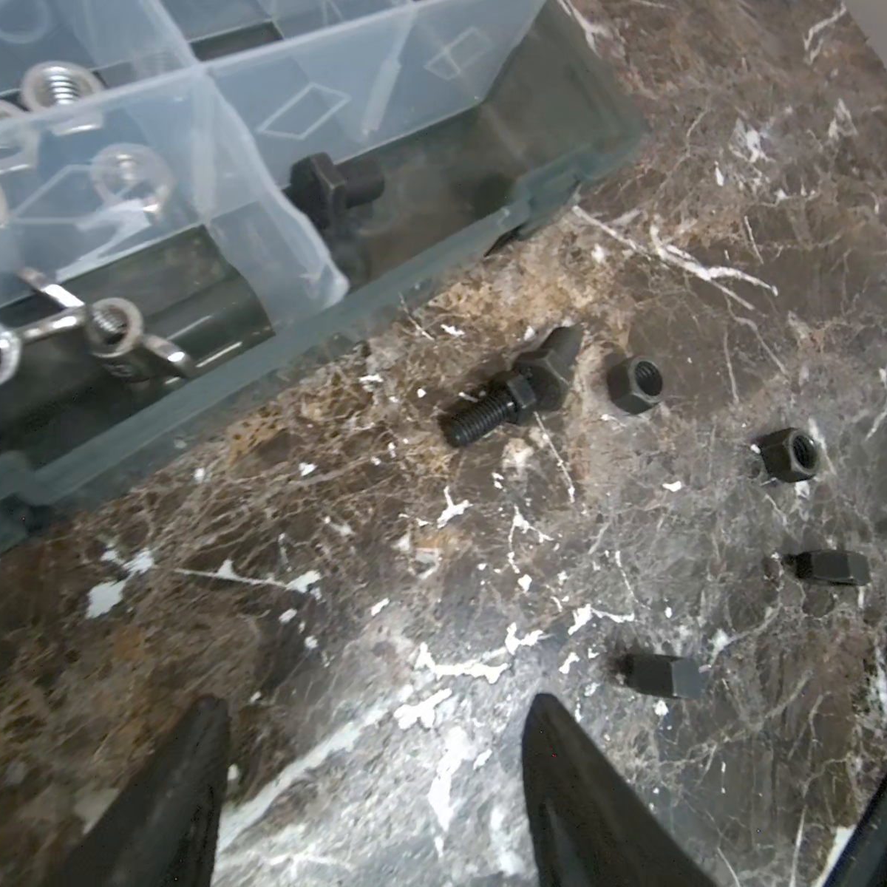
If you measured straight from the black hex bolt near (791, 457) to the black hex-head screw near (633, 380) with a ruler, what would you get?
Answer:
approximately 8.7 centimeters
Teleop here, how wide is the black hex-head screw near (633, 380) so I can set the jaws?
Answer:
approximately 2.4 centimeters
the black hex bolt near (791, 457) broader than 5 centimeters
Answer:
no
At what distance from the camera does the black hex bolt near (791, 457) appear?
Answer:
approximately 22.3 centimeters
